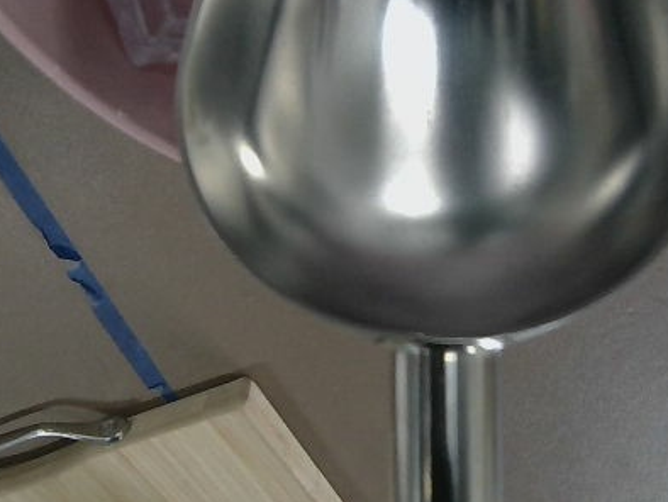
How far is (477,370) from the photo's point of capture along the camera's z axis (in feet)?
0.35

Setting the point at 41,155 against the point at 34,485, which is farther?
the point at 34,485

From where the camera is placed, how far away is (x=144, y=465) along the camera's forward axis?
1.178ft

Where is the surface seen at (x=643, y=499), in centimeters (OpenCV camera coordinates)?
(15.2, 12.2, 38.2)

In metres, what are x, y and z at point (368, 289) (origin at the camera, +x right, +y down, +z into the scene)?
(0.005, 0.006, 0.115)

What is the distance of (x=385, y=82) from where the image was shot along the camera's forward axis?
0.12 meters

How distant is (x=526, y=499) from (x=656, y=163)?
30.6 centimetres

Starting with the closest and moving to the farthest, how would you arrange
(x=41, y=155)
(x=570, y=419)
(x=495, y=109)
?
(x=495, y=109) < (x=41, y=155) < (x=570, y=419)

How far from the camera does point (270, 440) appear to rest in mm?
348

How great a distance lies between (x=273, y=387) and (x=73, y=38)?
20.9cm

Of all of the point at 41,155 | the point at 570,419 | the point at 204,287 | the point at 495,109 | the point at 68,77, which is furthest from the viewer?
the point at 570,419

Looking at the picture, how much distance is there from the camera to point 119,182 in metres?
0.29

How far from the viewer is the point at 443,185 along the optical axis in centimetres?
11.5

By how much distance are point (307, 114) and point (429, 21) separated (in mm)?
23

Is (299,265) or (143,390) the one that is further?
(143,390)

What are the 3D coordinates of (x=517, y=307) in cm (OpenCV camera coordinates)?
(2.7, 0.8, 11.3)

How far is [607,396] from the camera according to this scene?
34.4cm

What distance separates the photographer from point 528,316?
0.371 feet

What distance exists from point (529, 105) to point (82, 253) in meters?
0.24

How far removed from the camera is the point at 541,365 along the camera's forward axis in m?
0.34

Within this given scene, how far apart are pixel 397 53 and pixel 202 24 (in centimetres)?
3.1

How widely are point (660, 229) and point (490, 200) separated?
0.090 ft
